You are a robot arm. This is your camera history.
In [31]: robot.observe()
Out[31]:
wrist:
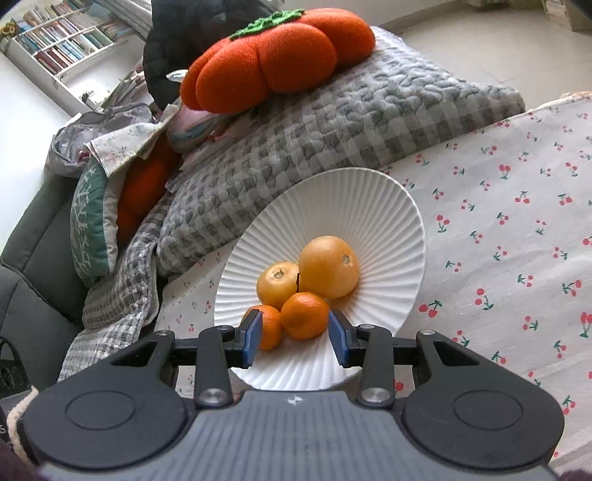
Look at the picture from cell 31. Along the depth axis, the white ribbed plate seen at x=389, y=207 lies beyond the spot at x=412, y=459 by 175 mm.
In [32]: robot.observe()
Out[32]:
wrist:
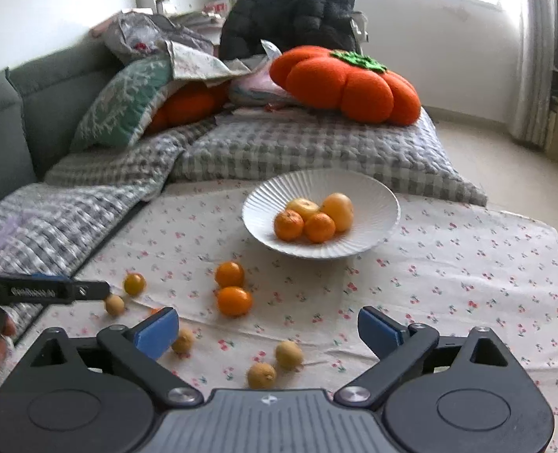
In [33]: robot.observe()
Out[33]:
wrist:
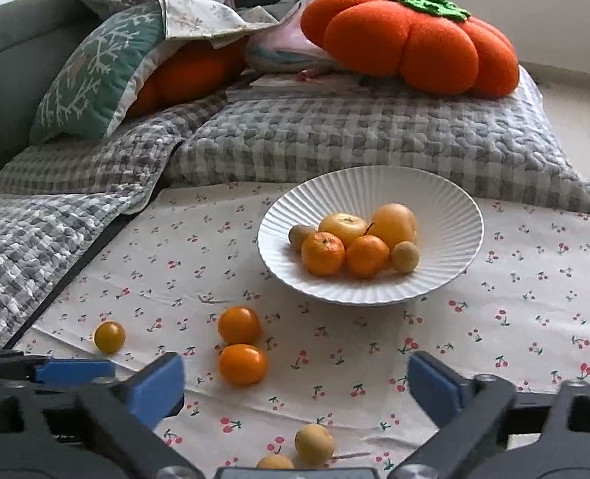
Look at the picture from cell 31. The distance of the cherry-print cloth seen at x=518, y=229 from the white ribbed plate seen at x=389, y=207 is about 114 mm.
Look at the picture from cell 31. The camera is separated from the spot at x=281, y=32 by 305 mm.
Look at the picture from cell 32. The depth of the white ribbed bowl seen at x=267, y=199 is 433 mm.
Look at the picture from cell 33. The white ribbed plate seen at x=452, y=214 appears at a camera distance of 377 mm.
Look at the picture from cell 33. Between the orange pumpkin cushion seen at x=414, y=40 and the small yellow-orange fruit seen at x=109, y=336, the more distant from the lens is the orange pumpkin cushion.
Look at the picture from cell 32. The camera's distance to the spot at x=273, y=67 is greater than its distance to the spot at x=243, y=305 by 313 mm.
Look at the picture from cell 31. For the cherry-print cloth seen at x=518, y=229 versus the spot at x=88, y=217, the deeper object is the spot at x=88, y=217.
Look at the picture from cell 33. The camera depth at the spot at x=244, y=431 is 272 mm.
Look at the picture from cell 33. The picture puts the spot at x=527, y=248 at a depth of 374 mm.
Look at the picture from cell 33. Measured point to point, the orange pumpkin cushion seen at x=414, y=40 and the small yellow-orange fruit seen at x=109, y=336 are 523 mm apart.
